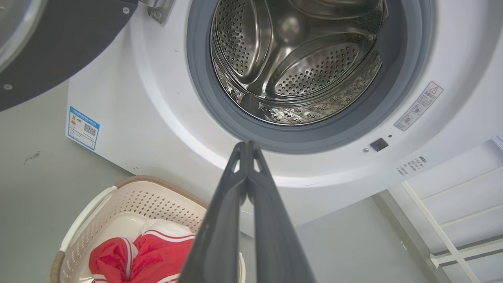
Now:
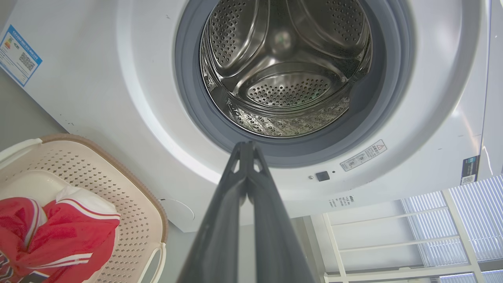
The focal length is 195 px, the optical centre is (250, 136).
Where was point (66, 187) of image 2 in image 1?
[146, 221]
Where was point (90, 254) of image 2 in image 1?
[179, 274]
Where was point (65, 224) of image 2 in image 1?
[152, 252]
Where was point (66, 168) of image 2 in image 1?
[142, 206]
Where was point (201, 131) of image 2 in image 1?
[238, 139]
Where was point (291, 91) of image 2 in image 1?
[319, 71]
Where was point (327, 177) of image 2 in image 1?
[385, 144]
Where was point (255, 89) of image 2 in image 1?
[282, 84]
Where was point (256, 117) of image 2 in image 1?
[292, 110]
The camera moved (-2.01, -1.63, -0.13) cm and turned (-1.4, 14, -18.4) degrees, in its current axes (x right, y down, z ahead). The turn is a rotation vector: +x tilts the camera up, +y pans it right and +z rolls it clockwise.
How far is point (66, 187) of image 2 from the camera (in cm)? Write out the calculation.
Same point in image 1: (146, 221)
Lens distortion: too large to triangulate
Depth by eye: about 36.8 cm
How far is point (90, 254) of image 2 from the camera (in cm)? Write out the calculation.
Same point in image 1: (179, 274)
Lens distortion: too large to triangulate
Depth by eye: about 32.0 cm
